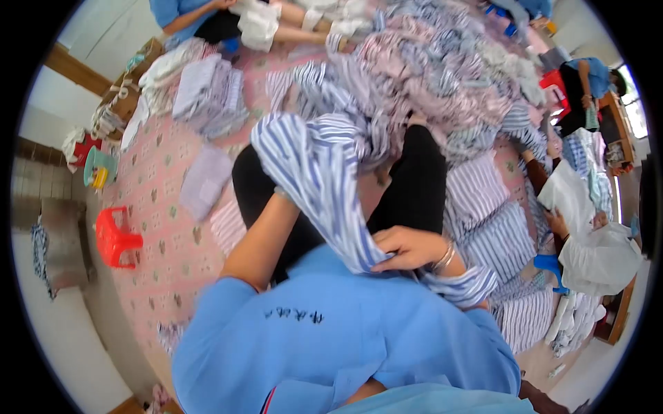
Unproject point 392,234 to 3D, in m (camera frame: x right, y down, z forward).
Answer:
(0.087, 0.041, 0.308)

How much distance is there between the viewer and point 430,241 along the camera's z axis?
0.304 metres

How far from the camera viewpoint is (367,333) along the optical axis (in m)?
0.193

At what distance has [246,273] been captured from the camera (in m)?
0.331

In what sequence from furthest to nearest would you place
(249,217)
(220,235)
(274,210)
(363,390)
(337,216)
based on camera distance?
(220,235)
(249,217)
(274,210)
(337,216)
(363,390)

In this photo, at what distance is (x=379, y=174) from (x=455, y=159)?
1.182ft

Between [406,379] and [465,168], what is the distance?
31.91 inches

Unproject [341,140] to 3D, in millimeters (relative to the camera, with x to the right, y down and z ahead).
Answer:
(14, -118, 360)

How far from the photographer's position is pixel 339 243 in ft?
1.008

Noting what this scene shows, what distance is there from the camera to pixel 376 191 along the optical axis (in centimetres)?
84.1

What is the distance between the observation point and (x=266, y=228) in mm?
350

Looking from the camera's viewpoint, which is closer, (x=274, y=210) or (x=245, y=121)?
(x=274, y=210)

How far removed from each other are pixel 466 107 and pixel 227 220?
1.053 meters

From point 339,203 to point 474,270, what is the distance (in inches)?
11.11

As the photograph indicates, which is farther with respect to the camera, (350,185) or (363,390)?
(350,185)

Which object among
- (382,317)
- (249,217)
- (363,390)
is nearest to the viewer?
(363,390)

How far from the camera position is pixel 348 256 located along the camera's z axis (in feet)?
0.981

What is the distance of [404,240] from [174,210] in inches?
41.31

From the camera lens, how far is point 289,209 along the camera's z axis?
371mm

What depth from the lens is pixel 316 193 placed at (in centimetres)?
32.3

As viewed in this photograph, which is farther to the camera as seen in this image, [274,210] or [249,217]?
[249,217]

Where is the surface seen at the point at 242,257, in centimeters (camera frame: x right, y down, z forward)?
(-15.8, 8.6, 33.6)

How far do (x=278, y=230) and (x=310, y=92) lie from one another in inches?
22.15
